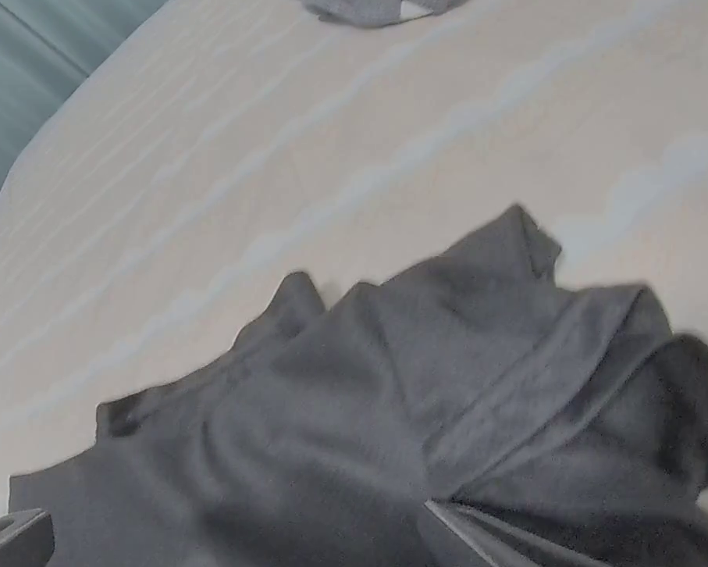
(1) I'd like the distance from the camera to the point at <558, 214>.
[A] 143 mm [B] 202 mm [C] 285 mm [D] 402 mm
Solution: A
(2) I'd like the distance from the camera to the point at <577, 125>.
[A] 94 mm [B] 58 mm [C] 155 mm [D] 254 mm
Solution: C
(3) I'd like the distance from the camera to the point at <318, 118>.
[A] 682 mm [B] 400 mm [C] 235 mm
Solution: C
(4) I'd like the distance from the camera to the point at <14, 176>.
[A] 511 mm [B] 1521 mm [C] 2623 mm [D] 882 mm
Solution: D
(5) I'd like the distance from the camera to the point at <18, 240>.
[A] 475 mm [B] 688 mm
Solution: A
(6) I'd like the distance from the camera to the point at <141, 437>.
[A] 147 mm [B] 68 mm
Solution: A
